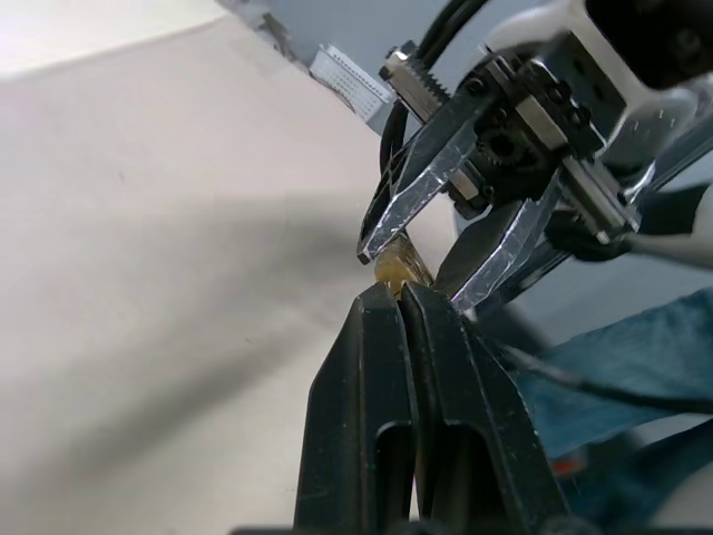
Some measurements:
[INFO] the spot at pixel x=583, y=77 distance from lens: 0.129 metres
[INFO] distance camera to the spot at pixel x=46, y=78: 0.233 metres
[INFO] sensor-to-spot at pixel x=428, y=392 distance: 0.064 metres
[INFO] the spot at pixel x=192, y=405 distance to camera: 0.168 metres
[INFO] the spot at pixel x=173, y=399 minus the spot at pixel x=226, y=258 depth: -0.072 metres
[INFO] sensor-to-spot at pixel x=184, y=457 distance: 0.154 metres
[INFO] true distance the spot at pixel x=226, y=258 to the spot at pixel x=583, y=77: 0.181 metres
